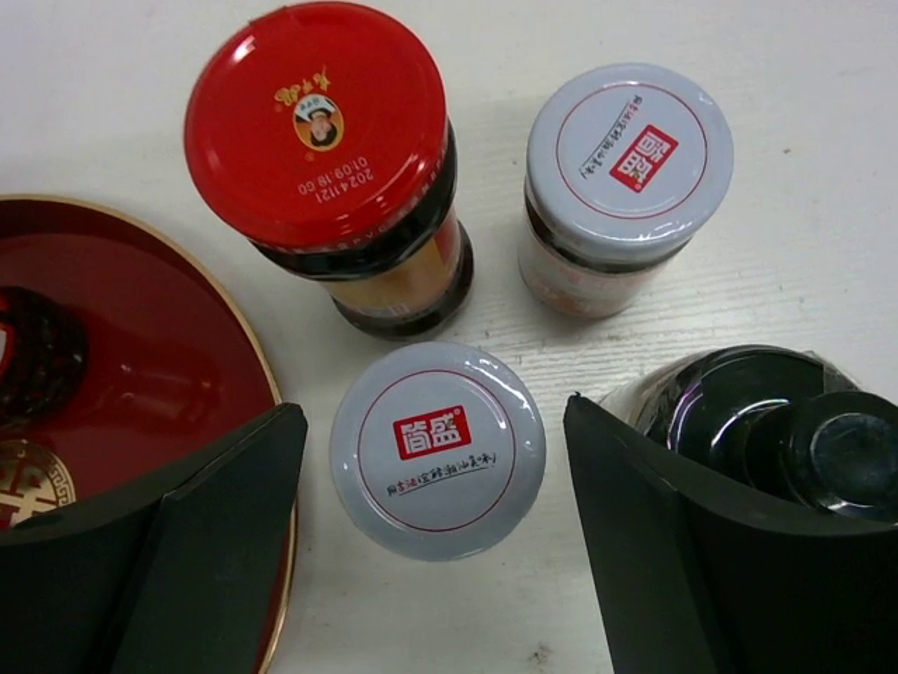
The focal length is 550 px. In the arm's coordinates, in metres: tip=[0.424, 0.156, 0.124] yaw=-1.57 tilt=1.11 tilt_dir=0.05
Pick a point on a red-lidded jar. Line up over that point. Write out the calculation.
Red-lidded jar: pixel (319, 141)
Where the gripper would land: (436, 416)
Offset right in the image ≈ -0.021 m
Offset up in the image ≈ 0.061 m
Image right, in the arm's axes = (cos(yaw), sin(yaw)) = (cos(-1.57), sin(-1.57)) = (0.001, -1.000)
Image up, in the arm's axes = (-sin(yaw), cos(yaw)) = (1.000, 0.001)
Move = offset right × image right + offset up × image up = -0.021 × (0.001, -1.000) + 0.061 × (1.000, 0.001) = (0.061, 0.021) m
New position = tip + move = (0.424, 0.156) + (0.061, 0.021) = (0.485, 0.177) m
Length of the move = √(0.061² + 0.021²) = 0.065 m
Already lined up (within 0.02 m)? 0.065 ≥ 0.02, so no
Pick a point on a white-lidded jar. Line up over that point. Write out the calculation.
White-lidded jar: pixel (627, 146)
Where the gripper would land: (436, 416)
Offset right in the image ≈ 0.059 m
Offset up in the image ≈ 0.078 m
Image right, in the arm's axes = (cos(yaw), sin(yaw)) = (cos(-1.57), sin(-1.57)) = (0.001, -1.000)
Image up, in the arm's axes = (-sin(yaw), cos(yaw)) = (1.000, 0.001)
Move = offset right × image right + offset up × image up = 0.059 × (0.001, -1.000) + 0.078 × (1.000, 0.001) = (0.078, -0.059) m
New position = tip + move = (0.424, 0.156) + (0.078, -0.059) = (0.502, 0.097) m
Length of the move = √(0.078² + (-0.059)²) = 0.098 m
Already lined up (within 0.02 m)? 0.098 ≥ 0.02, so no
